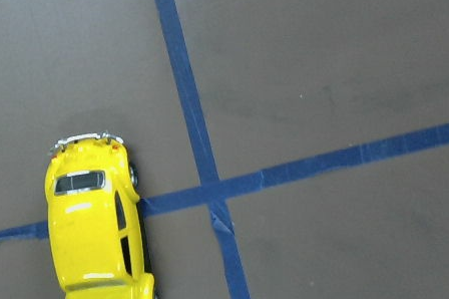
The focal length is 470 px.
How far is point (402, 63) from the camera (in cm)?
23.1
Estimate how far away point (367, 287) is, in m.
0.239
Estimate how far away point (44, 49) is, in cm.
25.9
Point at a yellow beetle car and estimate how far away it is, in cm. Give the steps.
Location: (95, 223)
Opposite edges: (51, 249), (143, 233)
Span in the image = √((143 - 51)² + (249 - 233)²) = 93 px
True span ≈ 4.9 cm
Depth = focal length · true span / span in the image = 470 · 4.9 / 93 = 24.8 cm
